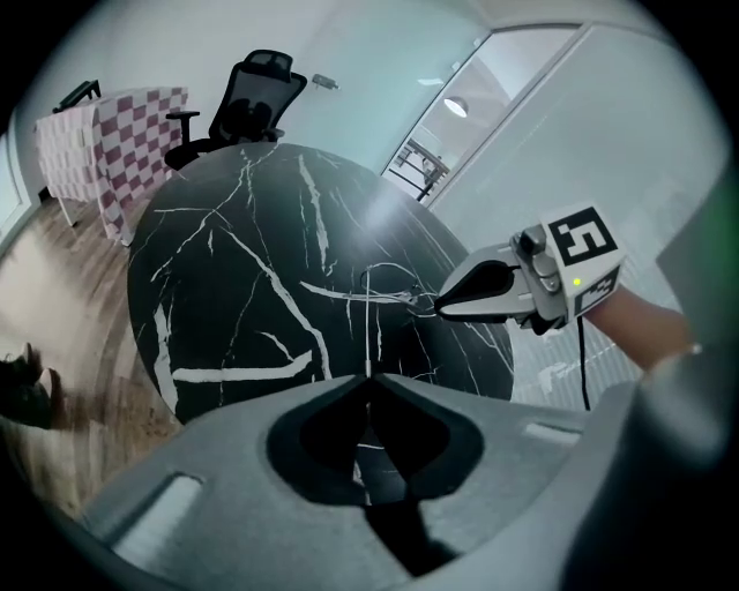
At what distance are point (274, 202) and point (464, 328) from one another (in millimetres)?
366

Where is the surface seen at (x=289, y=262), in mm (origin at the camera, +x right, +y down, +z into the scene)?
(-83, -29, 178)

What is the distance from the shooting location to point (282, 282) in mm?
161

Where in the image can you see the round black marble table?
[208,267]

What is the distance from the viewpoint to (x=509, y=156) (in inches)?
20.50

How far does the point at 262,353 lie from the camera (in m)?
0.118

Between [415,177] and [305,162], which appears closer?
[305,162]

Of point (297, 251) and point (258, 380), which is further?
point (297, 251)

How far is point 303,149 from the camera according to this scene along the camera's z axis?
41.0 centimetres

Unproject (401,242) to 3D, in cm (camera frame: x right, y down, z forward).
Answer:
(6.8, -9.3, 33.8)

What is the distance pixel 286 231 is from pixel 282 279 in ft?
0.247

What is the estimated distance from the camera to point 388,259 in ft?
0.916

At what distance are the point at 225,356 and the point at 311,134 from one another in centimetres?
177.3

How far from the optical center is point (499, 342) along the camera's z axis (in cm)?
33.1

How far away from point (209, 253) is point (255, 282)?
0.189ft

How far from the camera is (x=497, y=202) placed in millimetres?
585

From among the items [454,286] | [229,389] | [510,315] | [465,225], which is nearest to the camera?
[229,389]

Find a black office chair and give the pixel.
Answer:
[249,99]

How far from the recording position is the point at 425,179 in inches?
73.18
